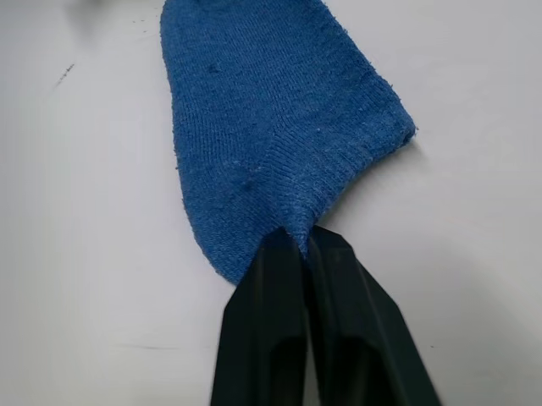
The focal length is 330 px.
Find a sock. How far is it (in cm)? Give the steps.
Pixel: (283, 110)
Edge pixels: (174, 145), (409, 115)
Size in pixels = √((409 - 174)² + (145 - 115)²) = 237 px
Physical size ≈ 8.0 cm
Depth = focal length · physical size / size in pixels = 330 · 8.0 / 237 = 11.1 cm
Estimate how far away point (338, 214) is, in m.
0.096
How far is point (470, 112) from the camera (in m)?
0.111
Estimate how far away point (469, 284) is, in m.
0.089
